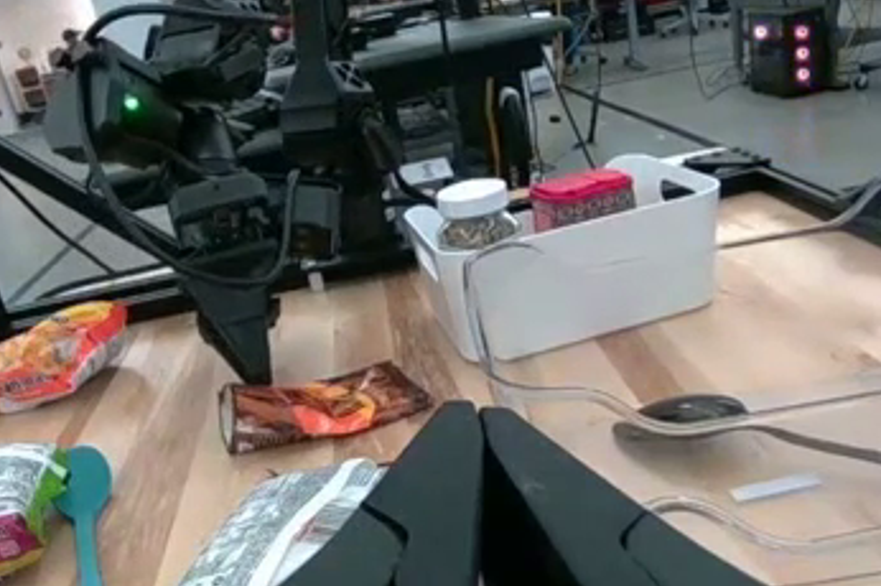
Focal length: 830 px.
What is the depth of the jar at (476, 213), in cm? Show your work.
True size ≈ 4.3 cm
Opposite edges: (443, 224), (509, 203)
Size in the image = √((509 - 443)² + (224 - 203)²) = 69 px
Distance from the camera = focal length × true size / size in the image = 830 × 4.3 / 69 = 51.7 cm
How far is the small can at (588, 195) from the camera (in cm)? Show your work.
True size ≈ 7.3 cm
Opposite edges: (533, 209), (630, 185)
Size in the image = √((630 - 533)² + (209 - 185)²) = 100 px
Distance from the camera = focal length × true size / size in the image = 830 × 7.3 / 100 = 60.6 cm
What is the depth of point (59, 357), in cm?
62.3
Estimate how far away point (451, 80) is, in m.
1.242
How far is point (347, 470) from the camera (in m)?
0.391
